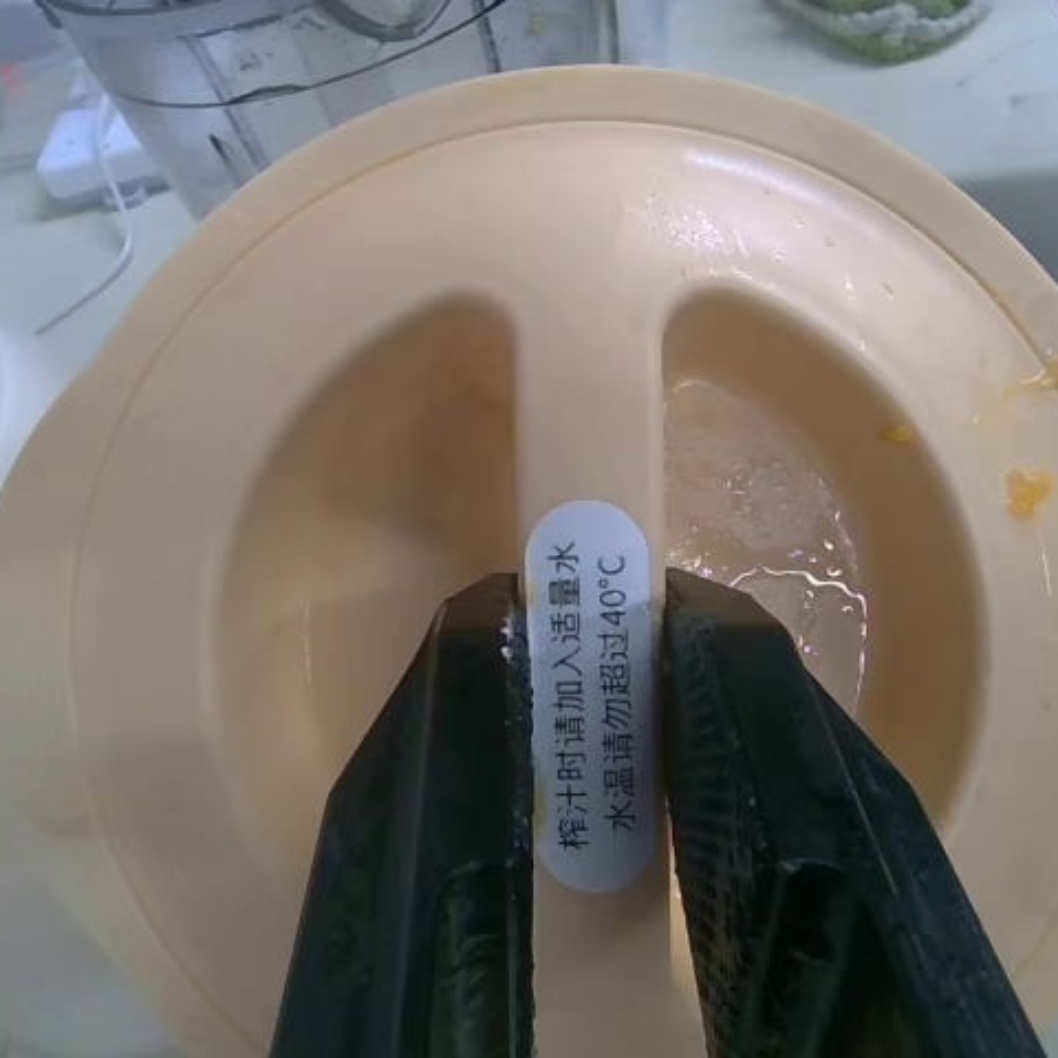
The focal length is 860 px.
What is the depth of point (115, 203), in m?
0.464
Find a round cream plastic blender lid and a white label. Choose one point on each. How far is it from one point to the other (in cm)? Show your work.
Round cream plastic blender lid: at (428, 336), depth ≈ 10.0 cm
White label: at (585, 552), depth ≈ 8.8 cm
Difference in the image plane ≈ 3.0 cm
Depth difference = 10.0 - 8.8 = 1.2 cm
Distance = sqrt(difference in the image plane^2 + depth difference^2) = sqrt(3.0^2 + 1.2^2) = 3.2 cm
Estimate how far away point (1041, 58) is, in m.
0.397
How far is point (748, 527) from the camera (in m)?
0.115
